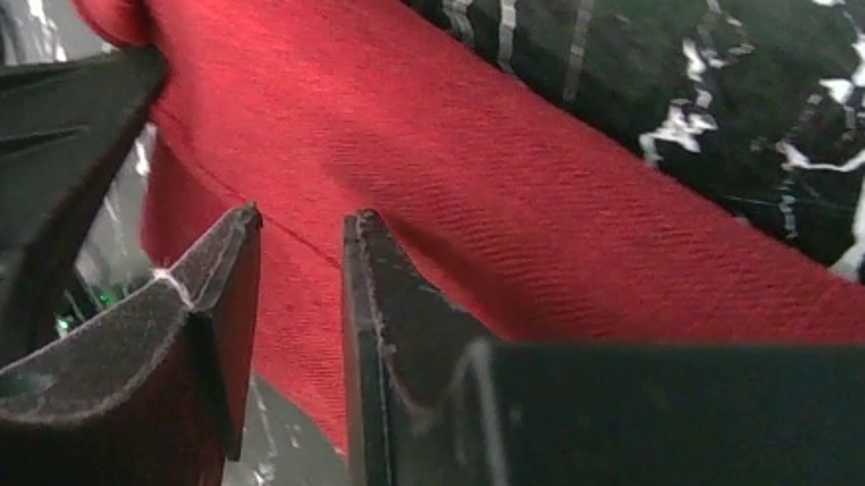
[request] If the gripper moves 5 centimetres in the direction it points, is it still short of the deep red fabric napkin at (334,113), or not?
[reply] No
